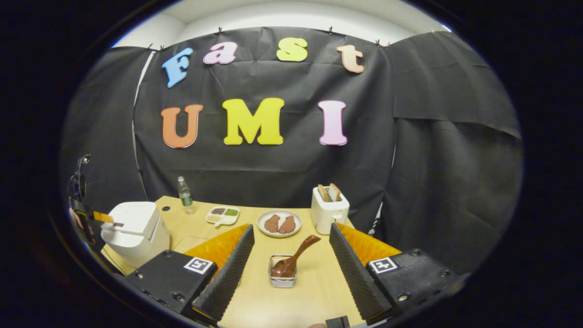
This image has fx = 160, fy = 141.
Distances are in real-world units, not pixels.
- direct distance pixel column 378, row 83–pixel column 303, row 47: 57.0 cm
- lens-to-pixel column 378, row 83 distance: 81.2 cm
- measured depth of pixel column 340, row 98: 84.7 cm
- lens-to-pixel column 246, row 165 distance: 88.9 cm
